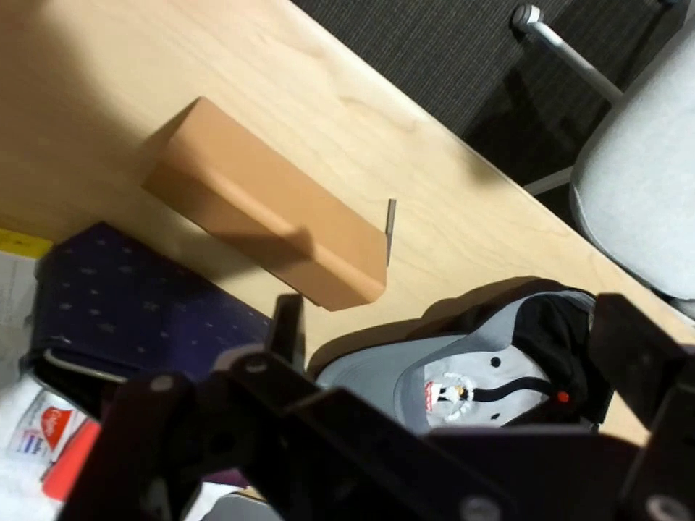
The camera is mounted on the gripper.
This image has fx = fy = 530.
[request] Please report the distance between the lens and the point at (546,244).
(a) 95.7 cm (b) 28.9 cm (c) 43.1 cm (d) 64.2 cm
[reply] c
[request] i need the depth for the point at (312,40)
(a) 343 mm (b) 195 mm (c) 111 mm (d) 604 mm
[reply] a
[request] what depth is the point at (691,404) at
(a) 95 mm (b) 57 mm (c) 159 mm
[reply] a
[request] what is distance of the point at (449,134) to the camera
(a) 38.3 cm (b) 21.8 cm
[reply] a
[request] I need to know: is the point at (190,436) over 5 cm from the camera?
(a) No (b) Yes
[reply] b
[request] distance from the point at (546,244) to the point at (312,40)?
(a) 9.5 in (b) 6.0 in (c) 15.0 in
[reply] a
